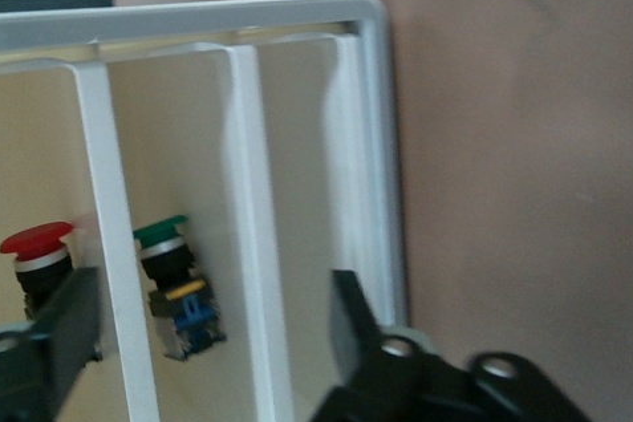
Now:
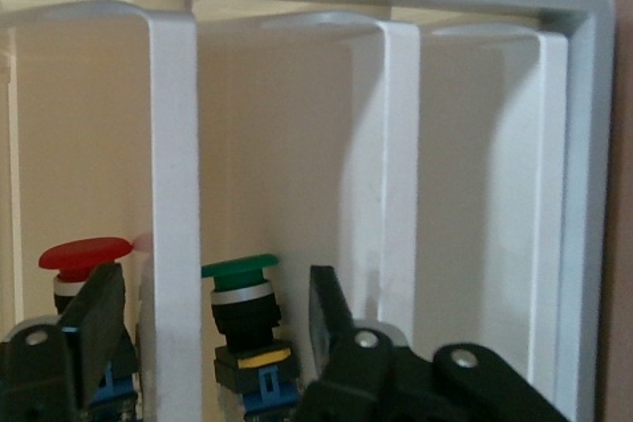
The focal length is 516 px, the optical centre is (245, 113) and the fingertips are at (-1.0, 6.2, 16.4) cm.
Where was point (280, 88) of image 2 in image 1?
[171, 90]
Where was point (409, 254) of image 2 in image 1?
[269, 214]
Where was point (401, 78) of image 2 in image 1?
[247, 83]
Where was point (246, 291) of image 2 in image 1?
[165, 244]
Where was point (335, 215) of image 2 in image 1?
[220, 182]
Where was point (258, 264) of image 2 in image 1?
[171, 223]
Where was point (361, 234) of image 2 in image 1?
[238, 199]
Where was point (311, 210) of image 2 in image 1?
[204, 179]
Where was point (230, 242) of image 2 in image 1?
[147, 209]
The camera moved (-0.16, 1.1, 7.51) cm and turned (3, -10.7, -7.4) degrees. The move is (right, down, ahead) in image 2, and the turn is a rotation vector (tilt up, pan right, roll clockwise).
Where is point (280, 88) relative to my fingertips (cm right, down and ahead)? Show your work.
In image 1: (171, 90)
Lens distortion: small
Without the rotation = (171, 90) rotated by (-3, 10.7, 7.4) degrees = (269, 114)
Shift in y = 114 - 88 = 26 px
Pixels from centre = 114 - 113 = 1 px
Depth = (focal length × move down - pixels from centre × move ahead) / shift = (516 × 1.1 - 1 × 7.51) / 26 = (567.6 - 7.51) / 26 = 560.09 / 26 = 21.5 cm
Right of the camera = (x - centre x) × depth / focal length = (280 - 245) × 21.5 / 516 = 1.5 cm
Down from the camera = (y - centre y) × depth / focal length = (88 - 113) × 21.5 / 516 = -1.0 cm
Offset = (right, down, depth) - fingertips = (1.5, -1.0, 21.5) - (-1.0, 6.2, 16.4) = (2.5, -7.2, 5.1) cm
Would closing now pinch that exact spot? no
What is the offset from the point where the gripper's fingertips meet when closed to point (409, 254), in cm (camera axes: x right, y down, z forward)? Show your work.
In image 1: (269, 214)
Lens distortion: small
Without the rotation = (269, 214) rotated by (-3, 10.7, 7.4) degrees = (353, 254)
Shift in x = 353 - 409 = -56 px
Pixels from centre = 353 - 245 = 108 px
Depth = (focal length × move right - pixels from centre × move ahead) / shift = (516 × (-0.16) - 108 × 7.51) / (-56) = (-82.56 - 811.08) / (-56) = -893.64 / (-56) = 16.0 cm
Right of the camera = (x - centre x) × depth / focal length = (409 - 245) × 16.0 / 516 = 5.1 cm
Down from the camera = (y - centre y) × depth / focal length = (254 - 113) × 16.0 / 516 = 4.4 cm
Offset = (right, down, depth) - fingertips = (5.1, 4.4, 16.0) - (-1.0, 6.2, 16.4) = (6.1, -1.8, -0.4) cm
Would closing now pinch that exact spot? no
